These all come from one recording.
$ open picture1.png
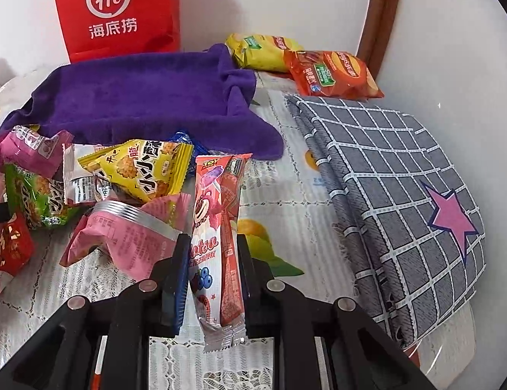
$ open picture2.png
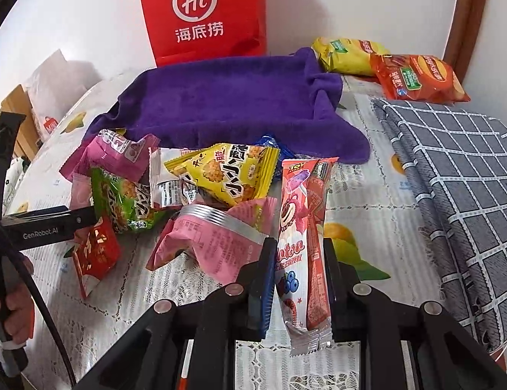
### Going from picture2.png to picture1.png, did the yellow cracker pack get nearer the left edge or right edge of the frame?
left edge

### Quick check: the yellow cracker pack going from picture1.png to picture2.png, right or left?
right

